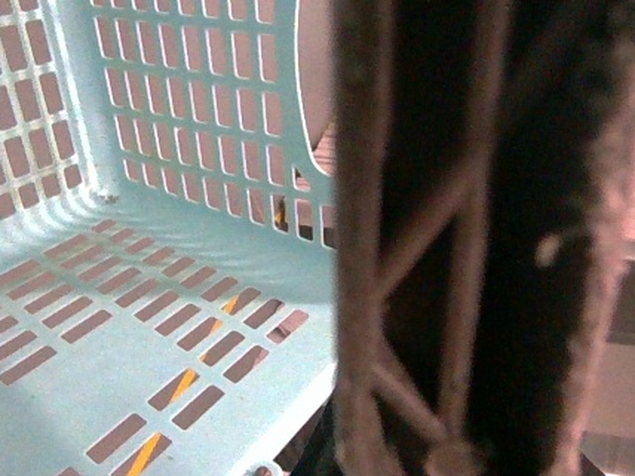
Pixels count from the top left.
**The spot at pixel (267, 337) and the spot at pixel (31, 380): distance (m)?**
Around 0.101m.

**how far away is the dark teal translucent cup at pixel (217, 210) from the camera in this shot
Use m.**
I don't see the dark teal translucent cup anywhere in the frame.

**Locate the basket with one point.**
(61, 335)

